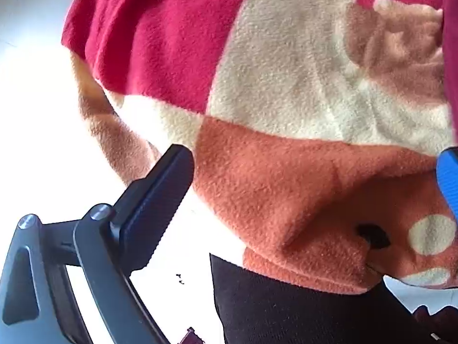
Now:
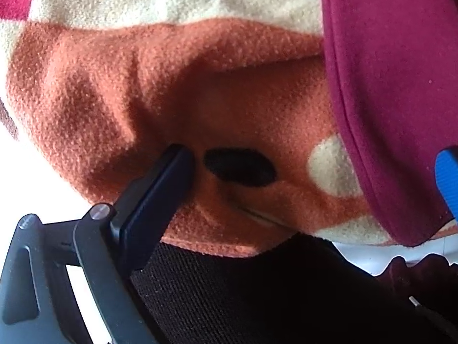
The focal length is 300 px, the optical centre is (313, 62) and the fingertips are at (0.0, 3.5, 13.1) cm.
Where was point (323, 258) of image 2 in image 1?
[386, 298]
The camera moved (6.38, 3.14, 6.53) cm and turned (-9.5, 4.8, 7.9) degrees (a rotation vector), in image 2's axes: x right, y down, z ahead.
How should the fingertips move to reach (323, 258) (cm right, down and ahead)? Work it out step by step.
In image 1: (386, 298)
Lens distortion: too large to triangulate
Depth ~ 16.4 cm
Right of the camera ~ 0.7 cm
Down from the camera ~ 12.6 cm
Offset = (right, down, depth) - fingertips = (0.7, 12.6, 16.4) - (0.0, 3.5, 13.1) = (0.7, 9.1, 3.3) cm
Between the fingers? no
